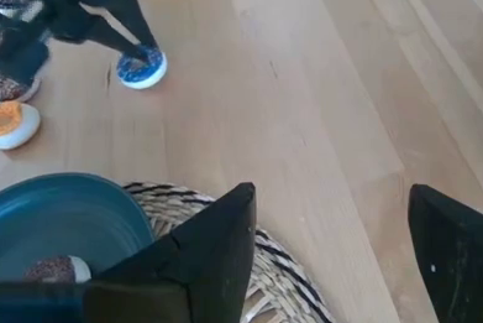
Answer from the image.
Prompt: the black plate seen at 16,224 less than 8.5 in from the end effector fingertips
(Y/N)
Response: N

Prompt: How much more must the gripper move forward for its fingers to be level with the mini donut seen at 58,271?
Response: Around 5.1 in to go.

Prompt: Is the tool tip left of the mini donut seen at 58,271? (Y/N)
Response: N

